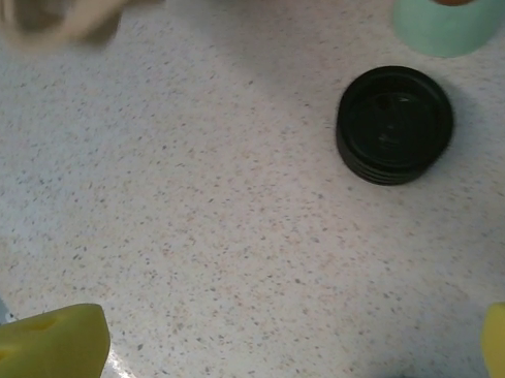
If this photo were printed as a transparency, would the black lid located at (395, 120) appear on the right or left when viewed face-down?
Left

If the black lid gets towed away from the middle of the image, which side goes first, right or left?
Right

